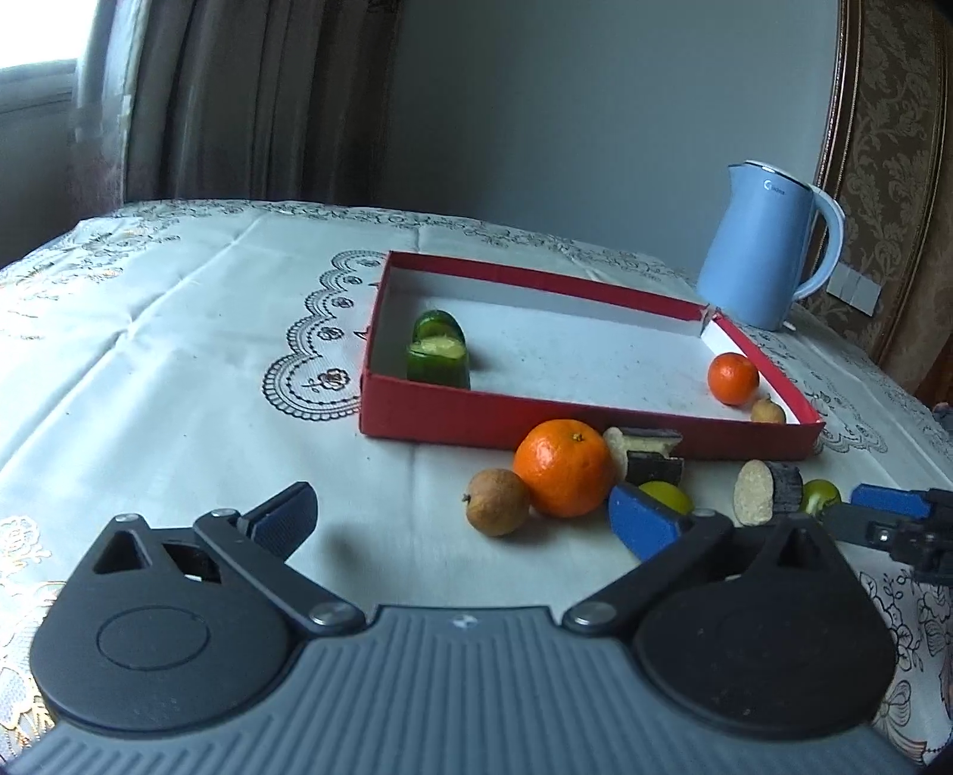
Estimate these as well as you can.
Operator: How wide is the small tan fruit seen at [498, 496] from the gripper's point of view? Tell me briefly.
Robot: 2.4 centimeters or so.
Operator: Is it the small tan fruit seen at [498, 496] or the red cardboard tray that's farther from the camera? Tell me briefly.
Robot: Probably the red cardboard tray.
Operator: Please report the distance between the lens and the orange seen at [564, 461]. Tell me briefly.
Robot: About 17.1 centimeters.
